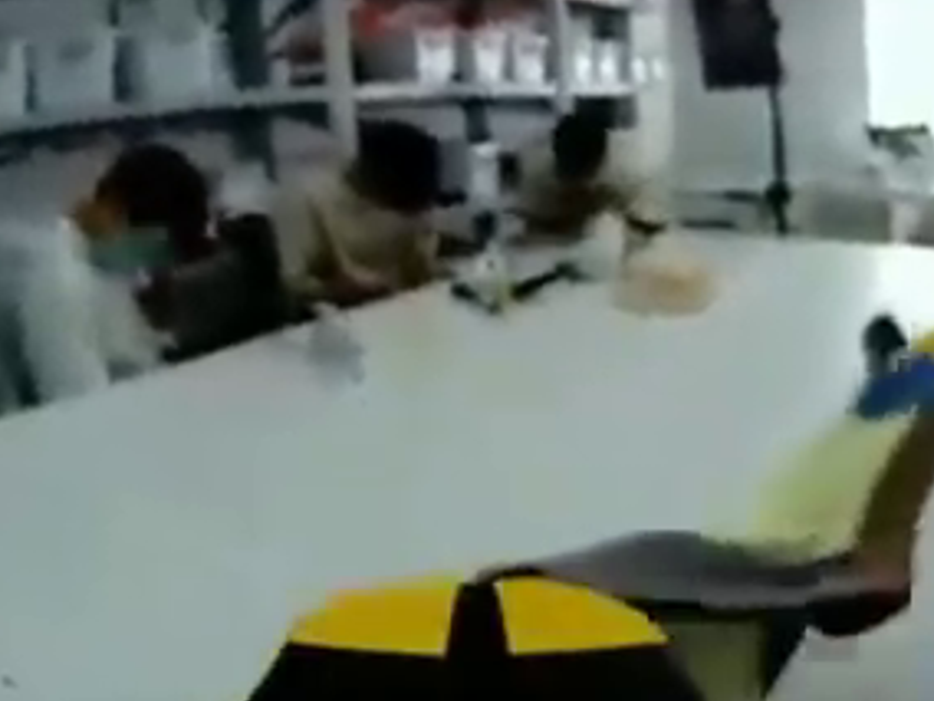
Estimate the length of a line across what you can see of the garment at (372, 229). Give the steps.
Actual span ≈ 47.0 cm
Opposite edges: (276, 239), (433, 224)
Apparent span = √((433 − 276)² + (239 − 224)²) = 158 px
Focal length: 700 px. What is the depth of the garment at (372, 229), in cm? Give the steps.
Distance = focal length × actual span / apparent span = 700 × 47.0 / 158 = 208.2 cm
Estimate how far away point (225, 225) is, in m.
2.59
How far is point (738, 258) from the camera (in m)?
1.62
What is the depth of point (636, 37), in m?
4.72
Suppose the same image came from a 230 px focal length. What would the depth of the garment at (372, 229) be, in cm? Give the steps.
Distance = focal length × actual span / apparent span = 230 × 47.0 / 158 = 68.4 cm
